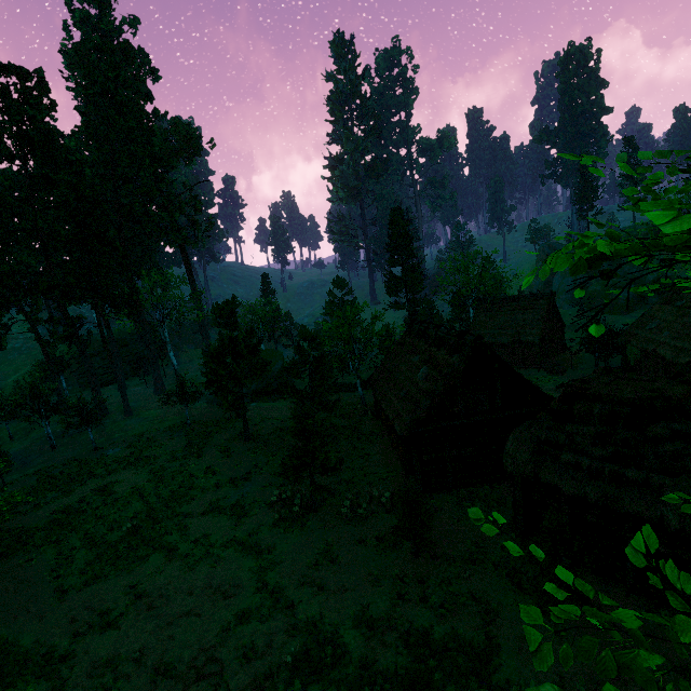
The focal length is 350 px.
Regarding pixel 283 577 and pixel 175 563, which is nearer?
pixel 283 577

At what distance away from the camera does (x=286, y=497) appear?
1983cm

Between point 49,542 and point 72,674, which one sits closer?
point 72,674

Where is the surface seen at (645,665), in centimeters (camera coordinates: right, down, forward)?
(261, 279, 301)

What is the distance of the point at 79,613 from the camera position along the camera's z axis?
46.0 ft

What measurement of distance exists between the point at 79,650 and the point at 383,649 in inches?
431

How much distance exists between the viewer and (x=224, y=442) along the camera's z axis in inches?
1105

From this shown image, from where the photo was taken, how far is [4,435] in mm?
38875

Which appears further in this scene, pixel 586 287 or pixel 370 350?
pixel 586 287

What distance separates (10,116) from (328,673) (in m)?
50.3

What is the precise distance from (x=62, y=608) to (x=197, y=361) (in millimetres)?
54756

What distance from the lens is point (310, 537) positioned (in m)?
16.9

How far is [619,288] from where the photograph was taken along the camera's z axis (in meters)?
53.3

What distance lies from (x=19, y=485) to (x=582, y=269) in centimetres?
3737

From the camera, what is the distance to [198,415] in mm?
37438

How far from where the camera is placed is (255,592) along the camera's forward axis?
552 inches

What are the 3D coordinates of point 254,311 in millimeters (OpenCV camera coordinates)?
(-13500, -5033, 51125)

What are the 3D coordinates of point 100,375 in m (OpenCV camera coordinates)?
(-39.15, 4.75, 55.31)

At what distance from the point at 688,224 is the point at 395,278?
56.0 metres

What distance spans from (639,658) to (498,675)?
393 inches

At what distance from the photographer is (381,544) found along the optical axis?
1573cm

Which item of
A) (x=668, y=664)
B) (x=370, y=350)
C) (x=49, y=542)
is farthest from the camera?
(x=370, y=350)

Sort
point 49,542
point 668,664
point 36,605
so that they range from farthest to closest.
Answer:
point 49,542 > point 36,605 > point 668,664
